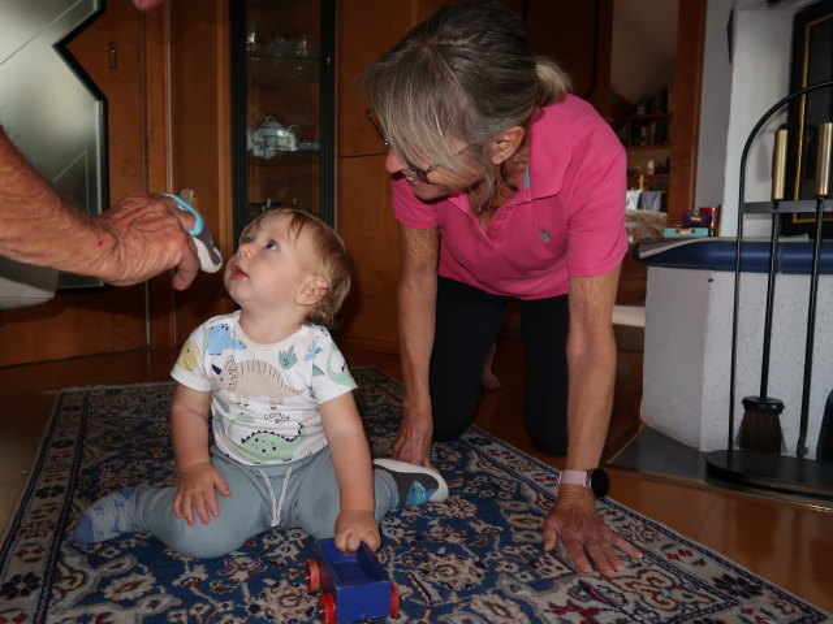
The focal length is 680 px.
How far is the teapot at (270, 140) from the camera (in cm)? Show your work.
Edges: (248, 139), (297, 139)
Real size across the view ≈ 20.1 cm
Apparent size = 297 - 248 = 49 px
Distance from the camera = focal length · real size / apparent size = 680 · 20.1 / 49 = 278.9 cm
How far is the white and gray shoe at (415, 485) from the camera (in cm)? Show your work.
Edges: (374, 466), (447, 484)
Real size across the view ≈ 13.2 cm
Apparent size = √((447 - 374)² + (484 - 466)²) = 75 px
Distance from the camera = focal length · real size / apparent size = 680 · 13.2 / 75 = 119.7 cm
